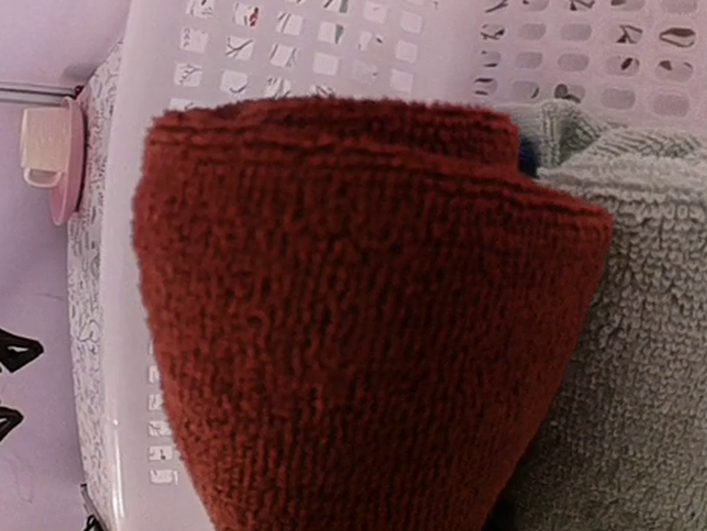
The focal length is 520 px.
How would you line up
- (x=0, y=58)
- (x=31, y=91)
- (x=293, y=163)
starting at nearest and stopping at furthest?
(x=293, y=163) → (x=0, y=58) → (x=31, y=91)

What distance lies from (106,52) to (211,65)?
0.626 meters

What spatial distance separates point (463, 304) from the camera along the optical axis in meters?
0.055

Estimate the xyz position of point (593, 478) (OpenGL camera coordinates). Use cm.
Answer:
(4.4, -4.0, -8.3)

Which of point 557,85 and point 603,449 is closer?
point 603,449

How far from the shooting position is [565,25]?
0.457 feet

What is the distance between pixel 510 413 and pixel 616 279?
0.032 m

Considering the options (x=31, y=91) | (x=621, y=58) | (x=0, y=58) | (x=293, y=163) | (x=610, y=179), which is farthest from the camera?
(x=31, y=91)

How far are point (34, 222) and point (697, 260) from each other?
952 mm

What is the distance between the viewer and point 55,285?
2.699ft

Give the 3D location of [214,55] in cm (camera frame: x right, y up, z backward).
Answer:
(-4.1, 6.1, -13.8)

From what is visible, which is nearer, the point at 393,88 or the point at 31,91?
the point at 393,88

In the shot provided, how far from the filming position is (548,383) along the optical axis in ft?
0.215

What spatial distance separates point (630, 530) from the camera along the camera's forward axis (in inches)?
3.10

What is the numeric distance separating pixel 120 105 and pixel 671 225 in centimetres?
14.0

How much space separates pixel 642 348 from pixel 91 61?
2.605ft

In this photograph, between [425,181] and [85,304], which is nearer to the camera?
[425,181]

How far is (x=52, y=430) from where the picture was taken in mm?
816

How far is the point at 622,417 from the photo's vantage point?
7.8 centimetres

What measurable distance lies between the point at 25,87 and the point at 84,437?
2.004ft

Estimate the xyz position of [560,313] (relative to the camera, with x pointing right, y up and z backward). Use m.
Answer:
(0.026, -0.006, -0.061)

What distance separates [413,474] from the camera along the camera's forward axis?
0.059 metres

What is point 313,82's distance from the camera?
6.03 inches
